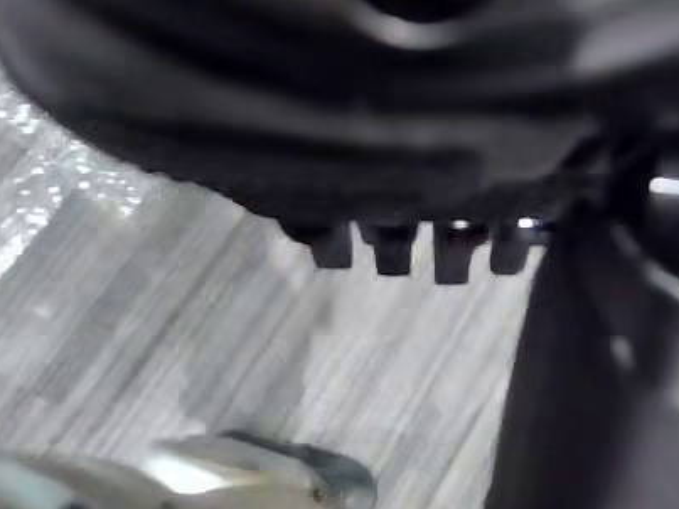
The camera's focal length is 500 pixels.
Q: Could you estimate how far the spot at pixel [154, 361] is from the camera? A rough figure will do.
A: 568 millimeters
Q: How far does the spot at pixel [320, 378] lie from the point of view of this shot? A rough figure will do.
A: 577 millimeters
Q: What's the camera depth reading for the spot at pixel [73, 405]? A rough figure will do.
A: 558 millimeters
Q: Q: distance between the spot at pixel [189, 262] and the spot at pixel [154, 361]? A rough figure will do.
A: 113 millimeters
